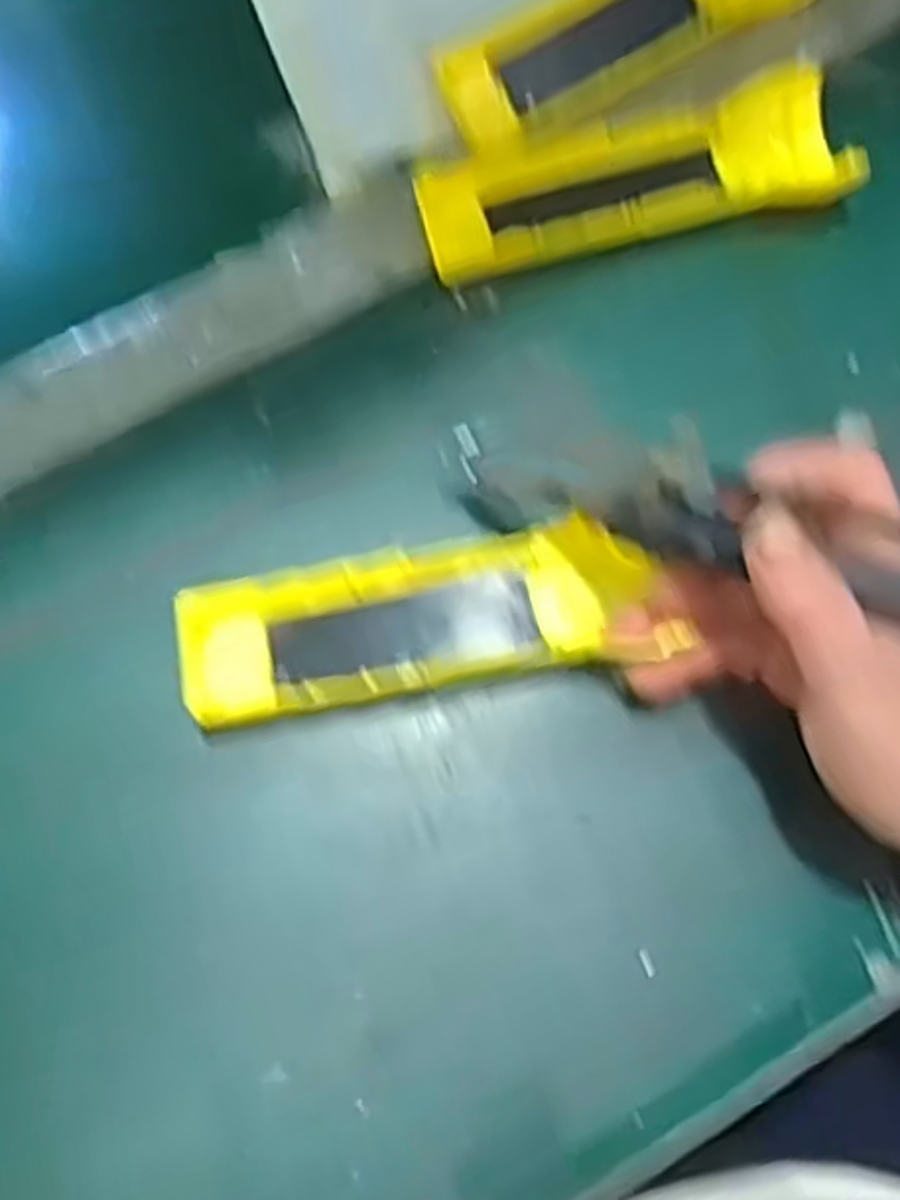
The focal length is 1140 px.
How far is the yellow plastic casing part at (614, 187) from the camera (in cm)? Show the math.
Opposite edges: (436, 273), (865, 149)
Actual span: about 17.5 cm
Span in pixels = sqrt((865 - 436)^2 + (273 - 149)^2) = 447 px
Depth = focal length * actual span / span in pixels = 1140 * 17.5 / 447 = 44.6 cm
